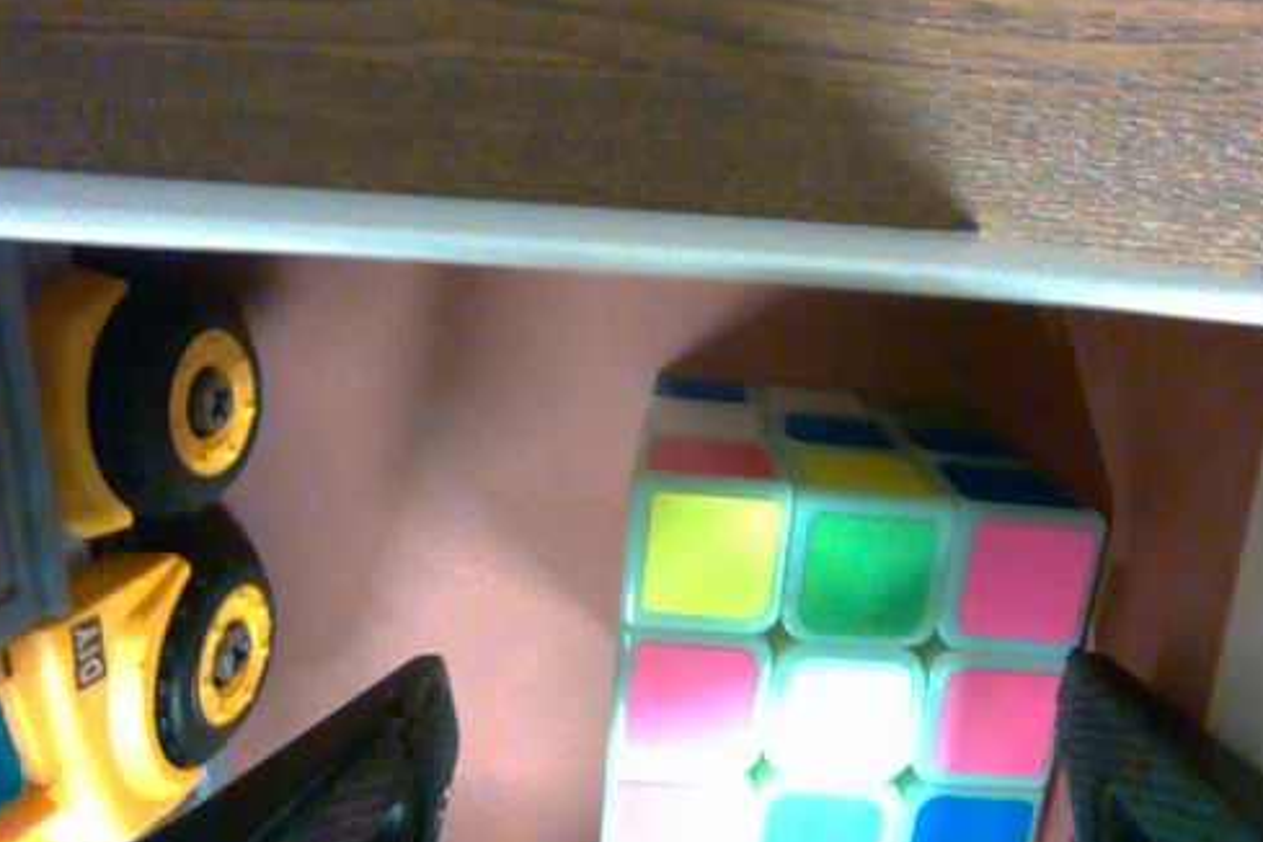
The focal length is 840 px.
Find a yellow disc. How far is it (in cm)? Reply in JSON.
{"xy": [218, 357], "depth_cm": 11.4}
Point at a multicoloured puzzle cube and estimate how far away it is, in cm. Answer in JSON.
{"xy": [861, 569], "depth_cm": 9.6}
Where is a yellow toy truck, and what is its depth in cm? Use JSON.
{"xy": [91, 579], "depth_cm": 11.5}
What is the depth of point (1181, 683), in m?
0.09
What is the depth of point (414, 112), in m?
0.14
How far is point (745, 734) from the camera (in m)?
0.10
